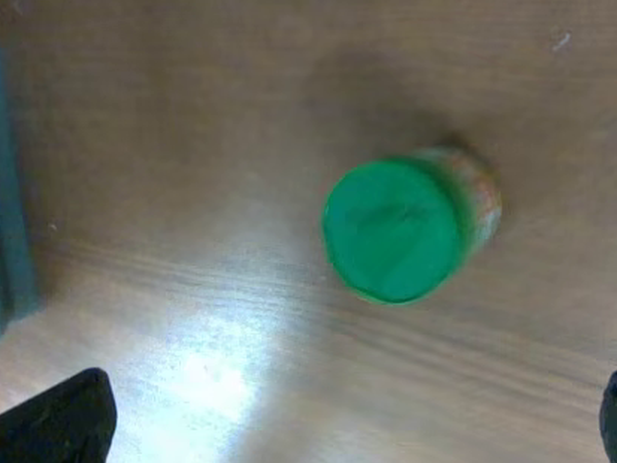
Along the camera's viewing axis, the surface at (208, 459) is 46.9 cm out.
The surface at (546, 386) has a depth from the camera of 27.2 cm.
In this photo, of the surface at (224, 196) and the surface at (115, 230), the one closer to the camera is the surface at (224, 196).
Of the surface at (268, 401) and the surface at (426, 251), the more distant from the viewpoint is the surface at (268, 401).
Straight-line distance, the surface at (426, 251) to the surface at (268, 401): 25.4 cm.
From where the picture was taken, the surface at (230, 318) is about 40.9 cm away.
